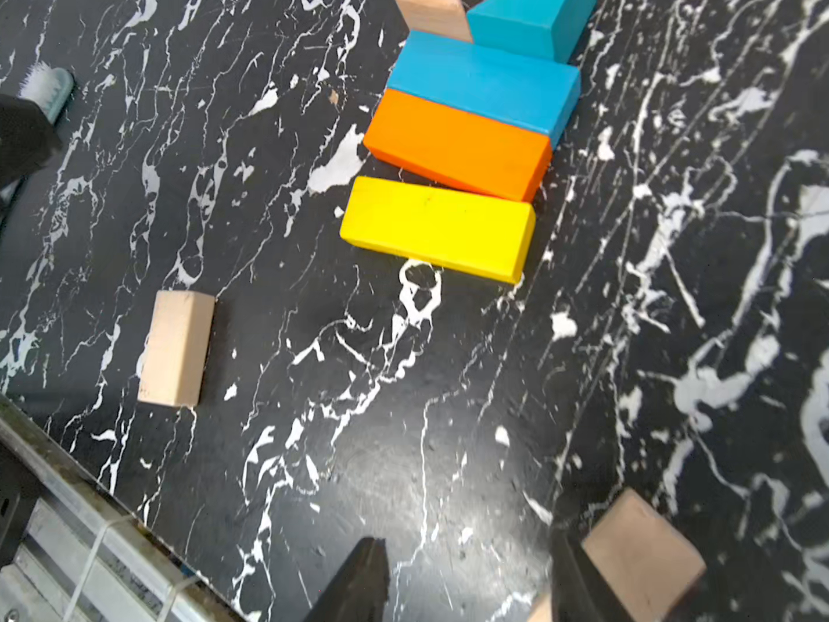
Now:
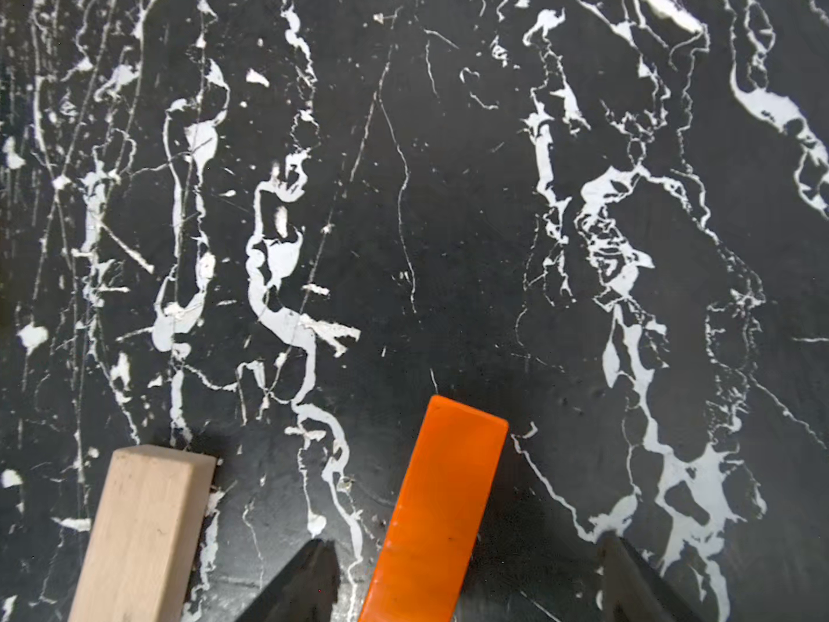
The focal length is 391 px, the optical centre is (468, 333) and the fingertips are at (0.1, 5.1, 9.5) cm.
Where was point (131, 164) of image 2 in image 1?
[722, 201]
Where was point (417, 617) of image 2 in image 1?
out of view
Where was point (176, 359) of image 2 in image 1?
[691, 426]
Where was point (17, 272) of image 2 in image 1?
[570, 260]
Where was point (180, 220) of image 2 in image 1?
[755, 287]
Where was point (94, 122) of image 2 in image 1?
[699, 141]
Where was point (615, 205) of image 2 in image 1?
out of view
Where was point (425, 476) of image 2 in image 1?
out of view
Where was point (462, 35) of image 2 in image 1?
out of view
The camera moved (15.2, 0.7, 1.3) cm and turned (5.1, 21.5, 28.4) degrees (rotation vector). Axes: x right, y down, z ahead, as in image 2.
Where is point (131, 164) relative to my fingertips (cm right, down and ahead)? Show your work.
Same point in image 1: (722, 201)
Lens distortion: small
With the camera's turn undone = (722, 201) rotated by (-5.1, -21.5, -28.4) degrees = (480, 194)
Disparity in x = 480 - 131 = 349 px
Pixels from centre = 480 - 468 = 12 px
Depth = (focal length · move right - pixels from centre · move ahead) / disparity = (391 · 15.2 - 12 · 1.3) / 349 = (5943.2 - 15.6) / 349 = 5927.6 / 349 = 17.0 cm
Right of the camera ≈ -14.7 cm
Down from the camera ≈ -6.9 cm
Offset = (right, down, depth) - fingertips = (-14.7, -6.9, 17.0) - (0.1, 5.1, 9.5) = (-14.8, -12.0, 7.5) cm
If I closed now, would that point be between the fingertips? no
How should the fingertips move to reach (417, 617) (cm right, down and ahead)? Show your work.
Same point in image 1: out of view, so can't triangulate
Depth ≈ 12.7 cm
Right of the camera ≈ -1.7 cm
Down from the camera ≈ 8.6 cm
Offset = (right, down, depth) - fingertips = (-1.7, 8.6, 12.7) - (0.1, 5.1, 9.5) = (-1.8, 3.5, 3.2) cm
If I closed now, would that point be between the fingertips? no
